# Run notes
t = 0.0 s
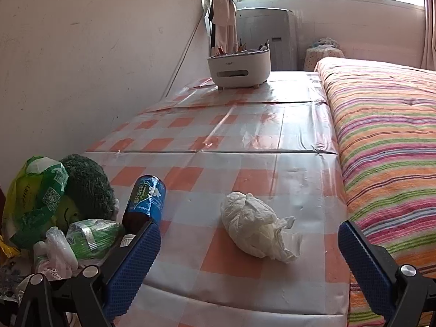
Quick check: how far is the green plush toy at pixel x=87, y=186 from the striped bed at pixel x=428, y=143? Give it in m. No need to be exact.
Around 0.52 m.
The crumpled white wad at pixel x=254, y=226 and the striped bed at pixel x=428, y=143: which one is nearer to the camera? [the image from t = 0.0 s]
The crumpled white wad.
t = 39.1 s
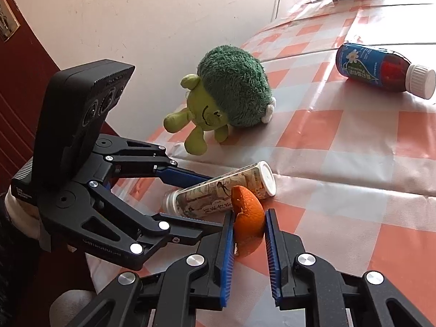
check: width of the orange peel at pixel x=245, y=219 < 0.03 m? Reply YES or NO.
YES.
